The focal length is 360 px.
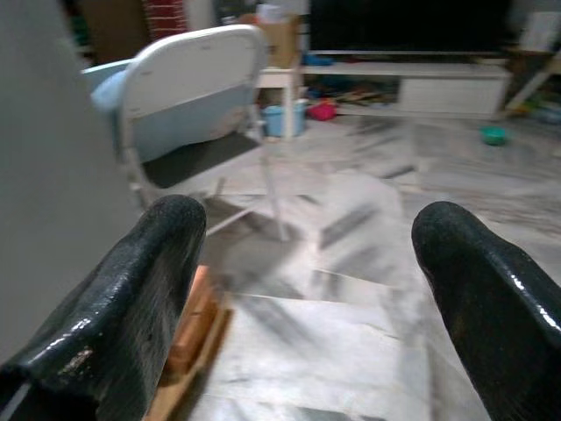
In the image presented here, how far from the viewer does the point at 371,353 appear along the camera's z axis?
91.9 centimetres

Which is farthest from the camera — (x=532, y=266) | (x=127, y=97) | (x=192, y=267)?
(x=127, y=97)

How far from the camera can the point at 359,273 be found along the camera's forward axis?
3.732 ft

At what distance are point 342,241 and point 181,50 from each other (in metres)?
0.810

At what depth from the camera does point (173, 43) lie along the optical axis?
73.0 cm

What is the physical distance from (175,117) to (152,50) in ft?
0.670

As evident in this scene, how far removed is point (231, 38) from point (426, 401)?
0.973m

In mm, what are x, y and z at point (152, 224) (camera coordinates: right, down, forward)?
(-31, 4, 86)

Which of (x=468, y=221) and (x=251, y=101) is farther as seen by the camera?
(x=251, y=101)

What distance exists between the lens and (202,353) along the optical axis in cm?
87.0

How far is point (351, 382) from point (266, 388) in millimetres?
211

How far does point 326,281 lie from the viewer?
1.118m

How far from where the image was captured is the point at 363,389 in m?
0.848

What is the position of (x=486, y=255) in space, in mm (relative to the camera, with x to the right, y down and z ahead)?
(42, 10, 72)

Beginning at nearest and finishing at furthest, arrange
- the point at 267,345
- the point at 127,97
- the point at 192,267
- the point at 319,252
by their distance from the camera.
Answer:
the point at 192,267 → the point at 127,97 → the point at 267,345 → the point at 319,252

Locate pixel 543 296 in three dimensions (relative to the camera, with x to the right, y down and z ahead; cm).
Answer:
(4.7, 1.6, 6.3)

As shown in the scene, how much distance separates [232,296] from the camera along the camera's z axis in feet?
3.547

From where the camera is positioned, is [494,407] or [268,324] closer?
[494,407]

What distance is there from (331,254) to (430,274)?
1132 mm

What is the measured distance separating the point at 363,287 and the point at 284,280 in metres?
0.247

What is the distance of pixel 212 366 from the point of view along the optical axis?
0.903 meters

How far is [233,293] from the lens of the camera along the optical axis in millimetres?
1087

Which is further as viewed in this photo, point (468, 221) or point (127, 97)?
point (127, 97)
